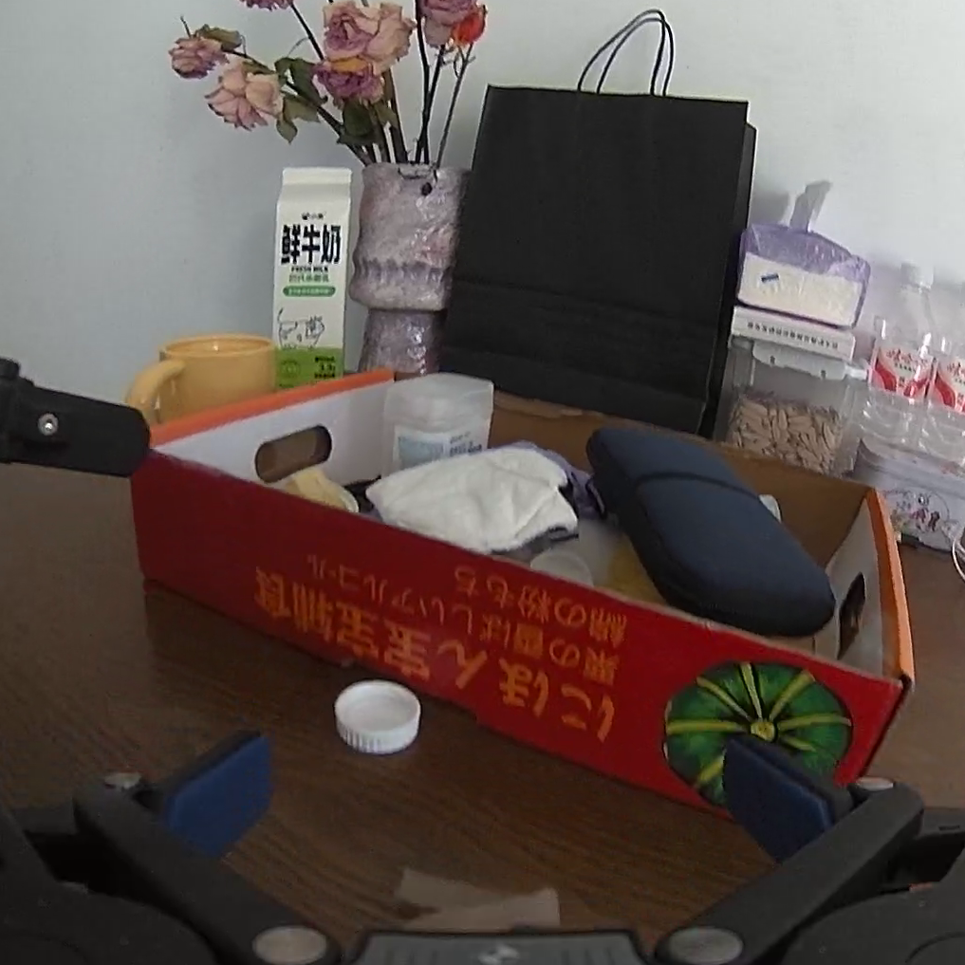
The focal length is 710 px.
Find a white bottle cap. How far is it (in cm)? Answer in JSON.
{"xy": [375, 715], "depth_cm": 24.3}
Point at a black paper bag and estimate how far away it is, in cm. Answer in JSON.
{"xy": [606, 206], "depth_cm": 54.8}
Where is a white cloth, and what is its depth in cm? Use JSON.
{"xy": [501, 497], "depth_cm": 28.2}
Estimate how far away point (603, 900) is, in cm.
19.1
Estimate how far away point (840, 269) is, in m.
0.469
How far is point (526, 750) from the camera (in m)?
0.248
